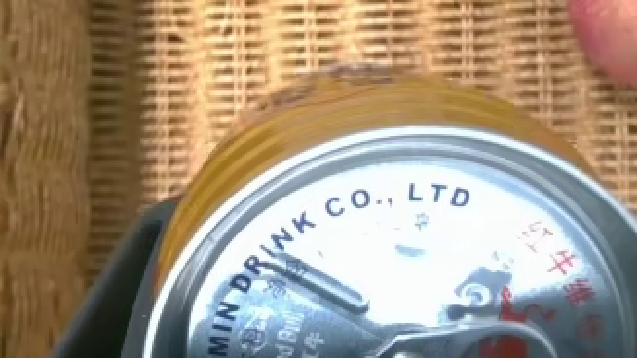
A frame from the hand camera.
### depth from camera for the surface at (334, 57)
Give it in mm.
About 251mm

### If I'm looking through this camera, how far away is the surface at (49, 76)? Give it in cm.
About 22.0cm

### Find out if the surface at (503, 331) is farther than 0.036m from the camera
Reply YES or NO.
YES

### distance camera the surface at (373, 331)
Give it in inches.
About 2.9in

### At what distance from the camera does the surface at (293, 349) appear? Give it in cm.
About 7.5cm

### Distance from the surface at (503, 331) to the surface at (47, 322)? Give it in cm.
About 17.9cm

